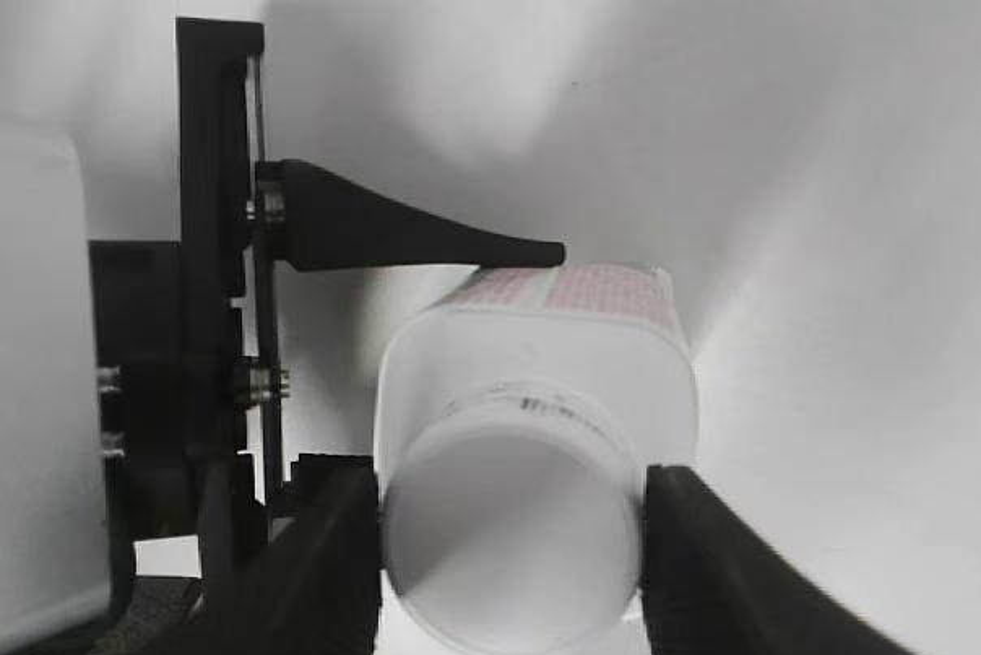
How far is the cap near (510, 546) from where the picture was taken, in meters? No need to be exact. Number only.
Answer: 0.11
